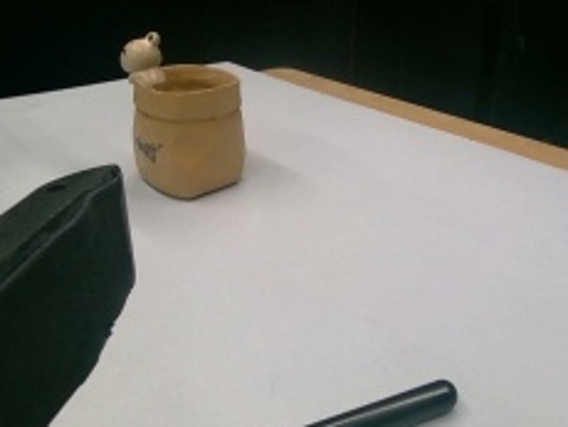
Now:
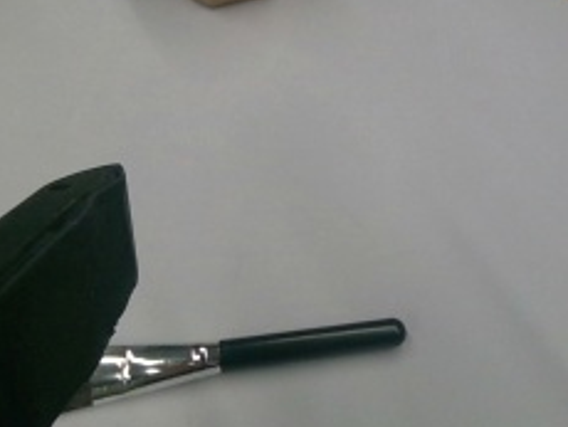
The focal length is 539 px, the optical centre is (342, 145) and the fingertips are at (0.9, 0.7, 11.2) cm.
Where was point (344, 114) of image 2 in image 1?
[334, 251]
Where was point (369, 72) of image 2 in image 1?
[345, 220]
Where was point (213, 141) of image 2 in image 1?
[217, 289]
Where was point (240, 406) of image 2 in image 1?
out of view
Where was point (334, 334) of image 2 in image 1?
[387, 407]
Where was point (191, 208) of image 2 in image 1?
[209, 340]
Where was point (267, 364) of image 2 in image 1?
out of view
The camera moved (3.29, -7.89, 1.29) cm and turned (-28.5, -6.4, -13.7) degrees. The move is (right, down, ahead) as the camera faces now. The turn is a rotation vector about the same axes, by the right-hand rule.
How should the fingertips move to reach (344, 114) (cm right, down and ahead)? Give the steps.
Same point in image 1: (334, 251)
Lens distortion: small
Without the rotation = (334, 251) rotated by (28.5, 6.4, 13.7) degrees = (403, -19)
Parallax in y = -19 − 114 = -133 px
Pixels from centre = -19 − 145 = -164 px
Depth = (focal length × move down − pixels from centre × move ahead) ÷ parallax = (539 × (-7.89) − (-164) × 1.29) ÷ (-133) = (-4252.71 − (-211.56)) ÷ (-133) = -4041.15 ÷ (-133) = 30.4 cm
Right of the camera = (x − centre x) × depth ÷ focal length = (344 − 342) × 30.4 ÷ 539 = 0.1 cm
Down from the camera = (y − centre y) × depth ÷ focal length = (114 − 145) × 30.4 ÷ 539 = -1.7 cm
From the fingertips = (right, down, depth) − fingertips = (0.1, -1.7, 30.4) − (0.9, 0.7, 11.2) = (-0.8, -2.4, 19.2) cm
Between the fingers? no
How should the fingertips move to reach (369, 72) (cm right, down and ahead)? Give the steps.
Same point in image 1: (345, 220)
Lens distortion: small
Without the rotation = (345, 220) rotated by (28.5, 6.4, 13.7) degrees = (423, -49)
Parallax in y = -49 − 72 = -121 px
Pixels from centre = -49 − 145 = -194 px
Depth = (focal length × move down − pixels from centre × move ahead) ÷ parallax = (539 × (-7.89) − (-194) × 1.29) ÷ (-121) = (-4252.71 − (-250.26)) ÷ (-121) = -4002.45 ÷ (-121) = 33.1 cm
Right of the camera = (x − centre x) × depth ÷ focal length = (369 − 342) × 33.1 ÷ 539 = 1.7 cm
Down from the camera = (y − centre y) × depth ÷ focal length = (72 − 145) × 33.1 ÷ 539 = -4.5 cm
From the fingertips = (right, down, depth) − fingertips = (1.7, -4.5, 33.1) − (0.9, 0.7, 11.2) = (0.8, -5.2, 21.9) cm
Between the fingers? no
